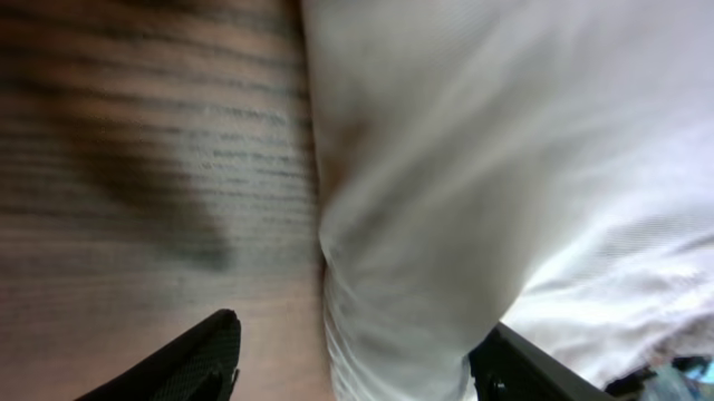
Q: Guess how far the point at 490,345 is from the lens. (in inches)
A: 3.2 inches.
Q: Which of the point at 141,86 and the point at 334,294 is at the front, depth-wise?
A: The point at 141,86.
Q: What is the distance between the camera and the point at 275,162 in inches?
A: 3.2 inches.
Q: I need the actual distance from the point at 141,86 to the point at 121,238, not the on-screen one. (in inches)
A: 1.6 inches.
